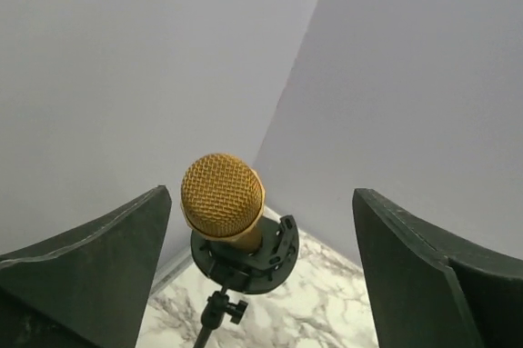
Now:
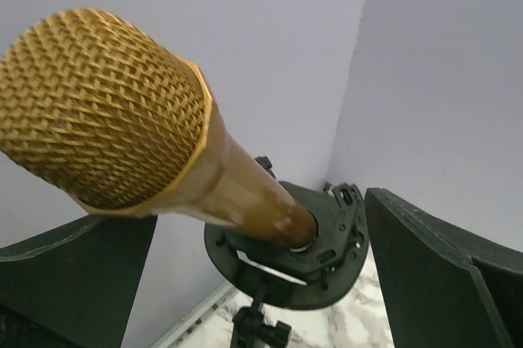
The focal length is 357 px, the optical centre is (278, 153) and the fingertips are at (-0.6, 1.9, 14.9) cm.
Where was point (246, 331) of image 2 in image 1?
[217, 306]
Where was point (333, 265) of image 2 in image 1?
[277, 266]
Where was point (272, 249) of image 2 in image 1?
[241, 253]
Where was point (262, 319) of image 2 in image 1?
[228, 299]
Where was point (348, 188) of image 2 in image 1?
[290, 218]
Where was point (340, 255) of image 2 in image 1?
[282, 260]
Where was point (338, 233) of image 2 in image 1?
[282, 246]
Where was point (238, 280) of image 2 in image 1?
[212, 273]
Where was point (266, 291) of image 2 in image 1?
[231, 281]
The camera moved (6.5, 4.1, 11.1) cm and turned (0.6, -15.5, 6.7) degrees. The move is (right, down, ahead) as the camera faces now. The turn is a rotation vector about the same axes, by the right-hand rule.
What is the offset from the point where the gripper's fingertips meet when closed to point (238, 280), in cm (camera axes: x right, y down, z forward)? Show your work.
Match in image 1: (212, 273)
Lens distortion: small
With the camera's turn undone = (212, 273) rotated by (-0.6, 15.5, -6.7) degrees = (324, 277)
Shift in x = 324 - 238 = 86 px
Pixels from centre = 324 - 278 = 46 px
Depth = (focal length × move right - pixels from centre × move ahead) / shift = (357 × 6.5 - 46 × 11.1) / 86 = (2320.5 - 510.6) / 86 = 1809.9 / 86 = 21.0 cm
Right of the camera = (x - centre x) × depth / focal length = (238 - 278) × 21.0 / 357 = -2.4 cm
Down from the camera = (y - centre y) × depth / focal length = (280 - 153) × 21.0 / 357 = 7.5 cm
From the fingertips = (right, down, depth) - fingertips = (-2.4, 7.5, 21.0) - (-0.6, 1.9, 14.9) = (-1.8, 5.6, 6.1) cm
Would the fingertips close on that exact spot? no
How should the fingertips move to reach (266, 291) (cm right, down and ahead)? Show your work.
Match in image 1: (231, 281)
Lens distortion: small
With the camera's turn undone = (231, 281) rotated by (-0.6, 15.5, -6.7) degrees = (344, 285)
Shift in x = 344 - 266 = 78 px
Pixels from centre = 344 - 278 = 66 px
Depth = (focal length × move right - pixels from centre × move ahead) / shift = (357 × 6.5 - 66 × 11.1) / 78 = (2320.5 - 732.6) / 78 = 1587.9 / 78 = 20.4 cm
Right of the camera = (x - centre x) × depth / focal length = (266 - 278) × 20.4 / 357 = -0.7 cm
Down from the camera = (y - centre y) × depth / focal length = (291 - 153) × 20.4 / 357 = 7.9 cm
From the fingertips = (right, down, depth) - fingertips = (-0.7, 7.9, 20.4) - (-0.6, 1.9, 14.9) = (-0.1, 6.0, 5.5) cm
Would the fingertips close on that exact spot? no
